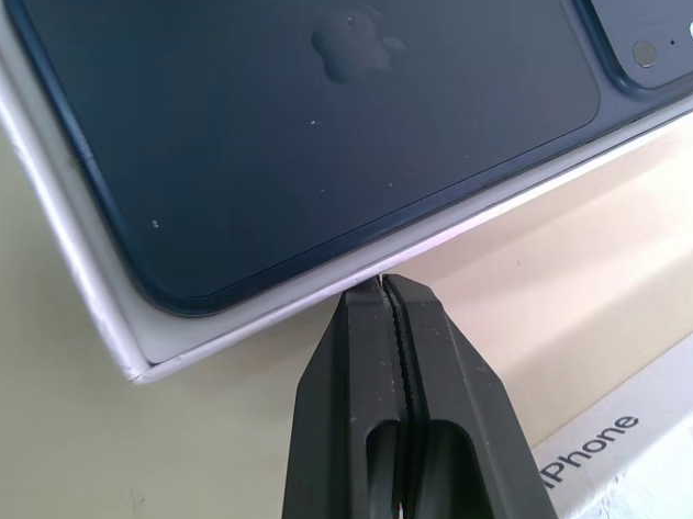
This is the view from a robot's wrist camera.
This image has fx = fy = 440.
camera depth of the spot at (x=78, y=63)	80 millimeters
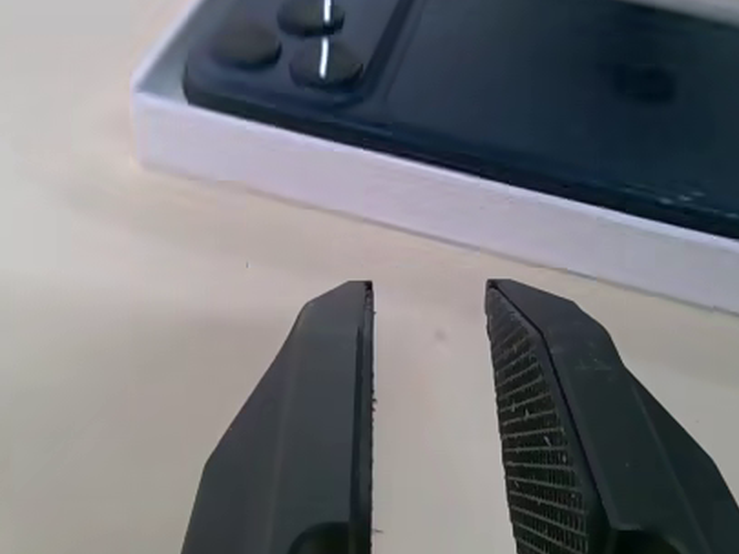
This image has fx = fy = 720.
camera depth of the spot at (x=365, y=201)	167 millimeters
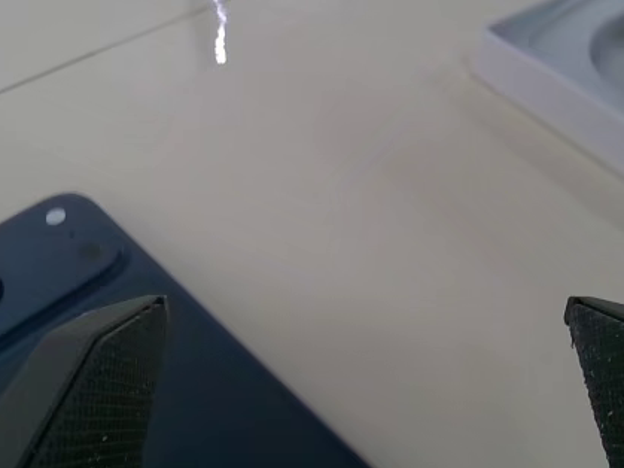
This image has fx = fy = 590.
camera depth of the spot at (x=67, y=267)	173 millimeters
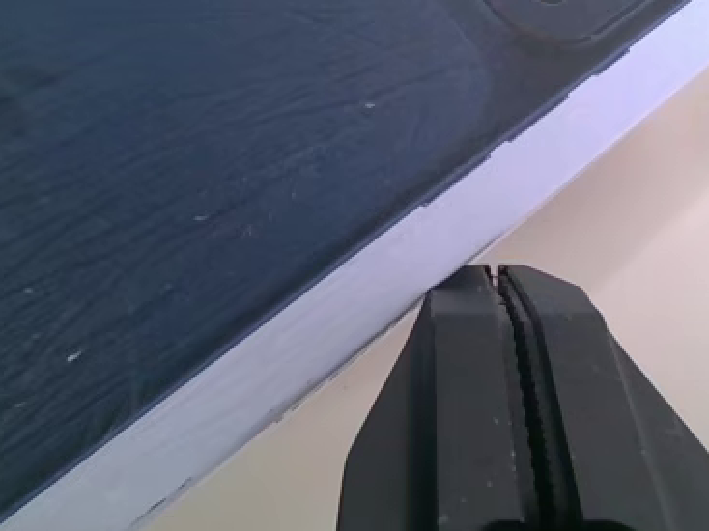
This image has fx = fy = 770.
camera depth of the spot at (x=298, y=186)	92 millimeters
